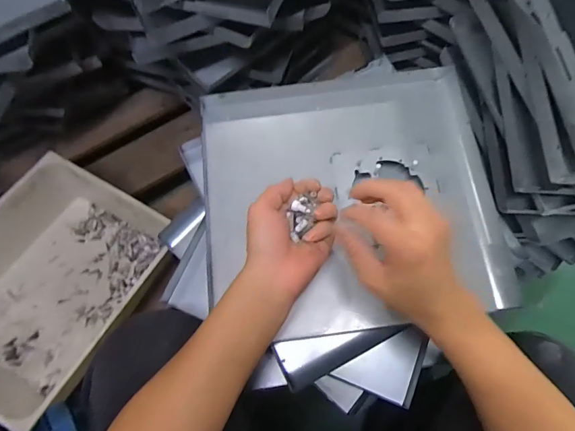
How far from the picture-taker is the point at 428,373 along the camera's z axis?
0.532 meters

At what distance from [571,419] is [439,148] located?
1.057ft

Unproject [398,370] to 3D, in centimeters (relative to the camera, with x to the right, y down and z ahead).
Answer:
(14.0, 19.4, 47.6)

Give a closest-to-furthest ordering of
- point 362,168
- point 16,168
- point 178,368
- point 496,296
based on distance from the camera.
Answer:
point 178,368 < point 496,296 < point 362,168 < point 16,168

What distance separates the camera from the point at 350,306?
451 millimetres

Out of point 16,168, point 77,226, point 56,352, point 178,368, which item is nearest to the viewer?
point 178,368

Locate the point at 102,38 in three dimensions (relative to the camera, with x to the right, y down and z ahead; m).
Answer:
(-0.338, -0.327, 0.736)

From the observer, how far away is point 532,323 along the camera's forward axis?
78.3 cm

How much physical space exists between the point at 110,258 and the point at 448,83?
655 mm

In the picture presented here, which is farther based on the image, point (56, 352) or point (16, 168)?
point (16, 168)

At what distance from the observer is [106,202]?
2.598 ft

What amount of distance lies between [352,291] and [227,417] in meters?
0.188

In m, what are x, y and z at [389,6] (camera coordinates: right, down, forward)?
(0.191, -0.387, 0.704)

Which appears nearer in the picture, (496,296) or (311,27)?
(496,296)

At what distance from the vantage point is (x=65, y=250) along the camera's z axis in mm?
747

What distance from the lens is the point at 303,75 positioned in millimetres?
854

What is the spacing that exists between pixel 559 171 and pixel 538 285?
505 millimetres

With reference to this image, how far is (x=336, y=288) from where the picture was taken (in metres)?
0.457

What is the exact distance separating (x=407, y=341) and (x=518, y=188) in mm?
238

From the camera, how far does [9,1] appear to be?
95.9 cm

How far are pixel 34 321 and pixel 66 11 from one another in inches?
20.03

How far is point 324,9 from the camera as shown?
67.8cm

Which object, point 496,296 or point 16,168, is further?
point 16,168
